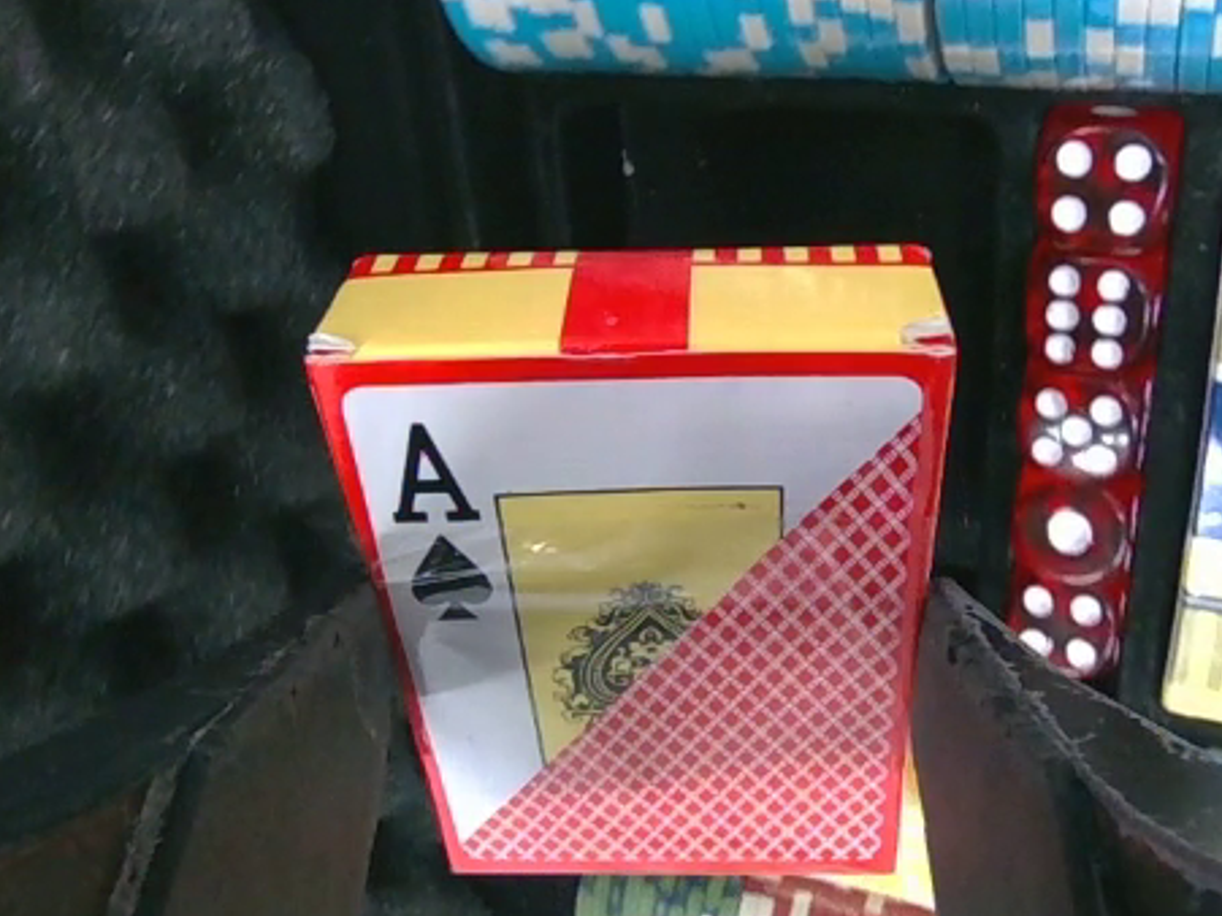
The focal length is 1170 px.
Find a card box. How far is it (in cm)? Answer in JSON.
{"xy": [640, 426], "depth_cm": 11.8}
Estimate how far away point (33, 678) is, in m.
0.150
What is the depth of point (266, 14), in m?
0.168
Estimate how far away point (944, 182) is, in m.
0.167
